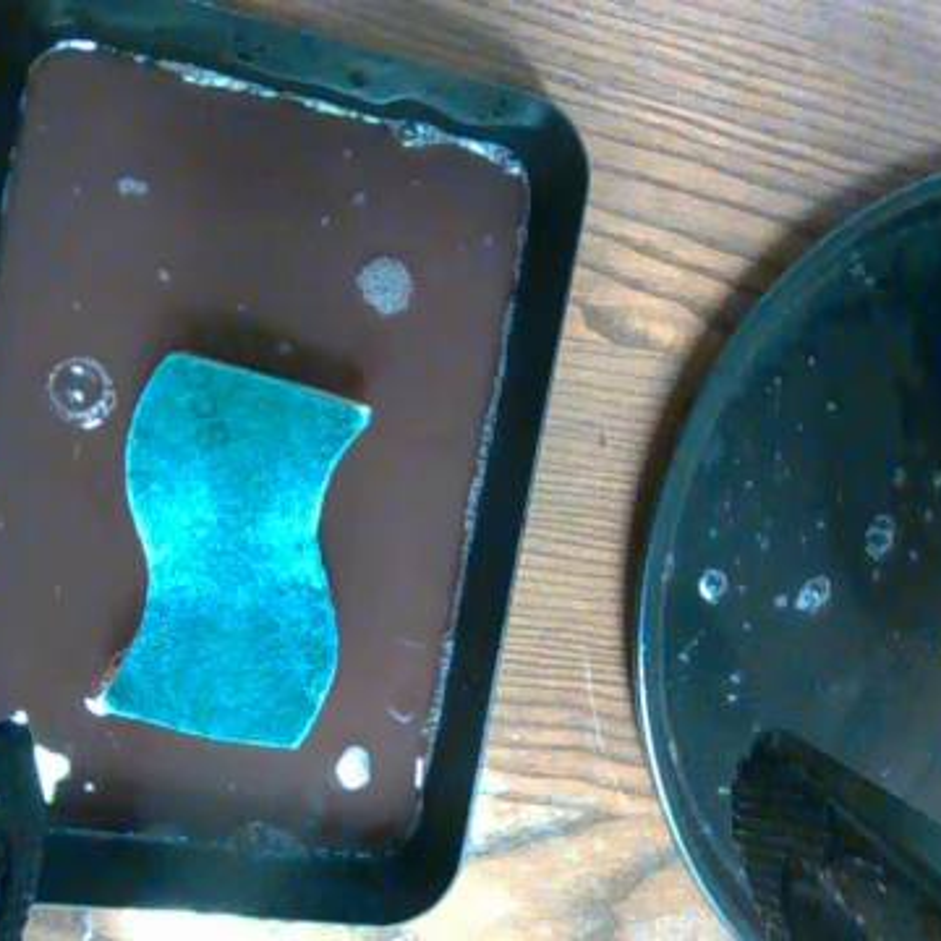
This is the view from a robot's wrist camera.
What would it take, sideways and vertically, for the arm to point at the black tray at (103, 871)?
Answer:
9.5 cm to the left / 17.1 cm down
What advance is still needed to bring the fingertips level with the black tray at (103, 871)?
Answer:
12.2 cm
